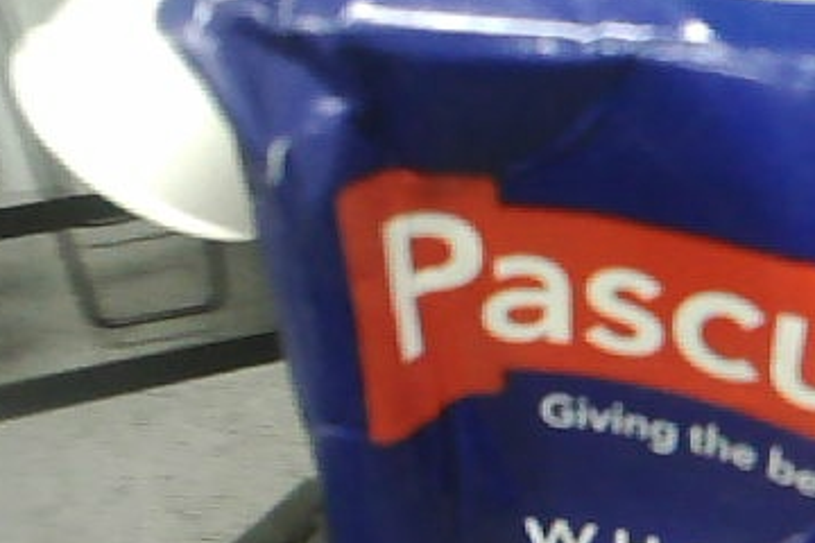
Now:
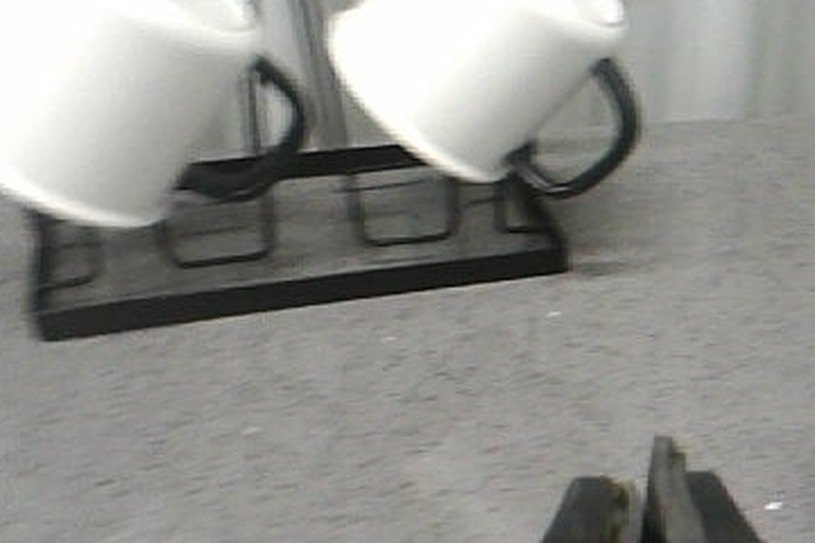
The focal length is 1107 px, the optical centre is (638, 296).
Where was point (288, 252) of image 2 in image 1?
[5, 339]
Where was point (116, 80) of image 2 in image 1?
out of view
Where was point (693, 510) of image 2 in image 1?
on the gripper
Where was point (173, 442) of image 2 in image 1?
out of view
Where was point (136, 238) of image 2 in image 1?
out of view
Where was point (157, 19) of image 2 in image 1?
out of view
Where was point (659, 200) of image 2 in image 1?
hidden
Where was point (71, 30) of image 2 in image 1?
out of view
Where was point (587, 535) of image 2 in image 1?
on the gripper
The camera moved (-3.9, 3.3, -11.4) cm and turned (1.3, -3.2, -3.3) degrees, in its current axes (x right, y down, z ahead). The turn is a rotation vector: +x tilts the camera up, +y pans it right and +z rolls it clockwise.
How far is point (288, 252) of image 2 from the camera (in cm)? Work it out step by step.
Same point in image 1: (5, 339)
Lens distortion: small
Corrected for the turn = (5, 339) rotated by (-1.3, 3.2, 3.3) degrees = (82, 329)
Disparity in x = 82 - 288 = -206 px
Pixels from centre = 82 - 638 = -556 px
Depth = (focal length * move right - pixels from centre * move ahead) / disparity = (1107 * (-3.9) - (-556) * (-11.4)) / (-206) = (-4317.3 - 6338.4) / (-206) = -10655.7 / (-206) = 51.7 cm
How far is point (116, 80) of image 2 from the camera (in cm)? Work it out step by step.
Same point in image 1: out of view, so can't triangulate
Depth ≈ 38.0 cm
